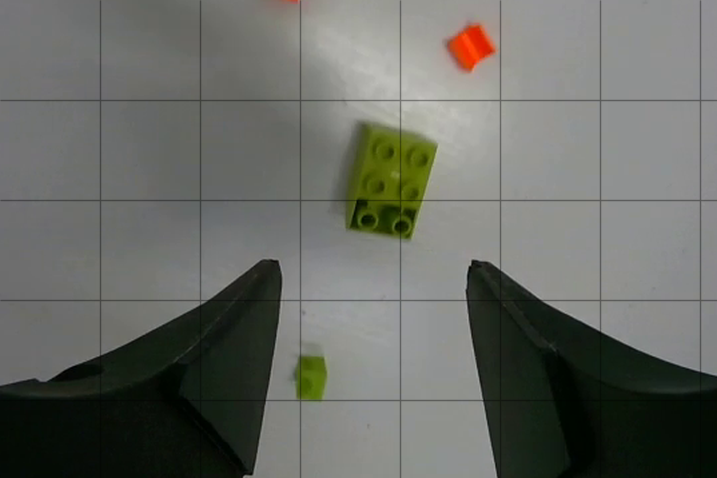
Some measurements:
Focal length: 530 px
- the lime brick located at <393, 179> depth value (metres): 0.235
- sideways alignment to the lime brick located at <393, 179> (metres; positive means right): 0.008
